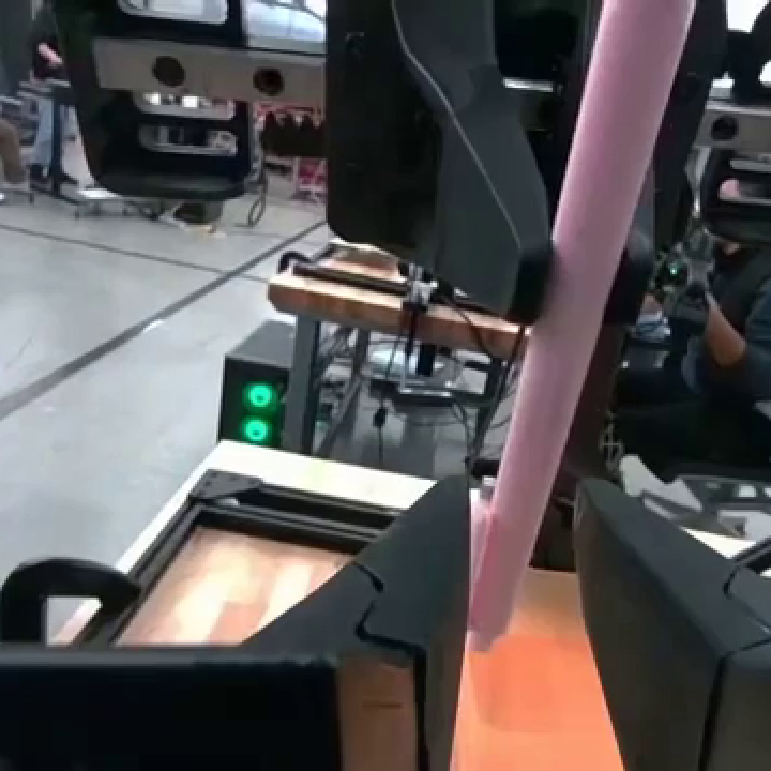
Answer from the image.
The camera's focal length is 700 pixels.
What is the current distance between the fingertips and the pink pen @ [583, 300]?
About 0.034 m

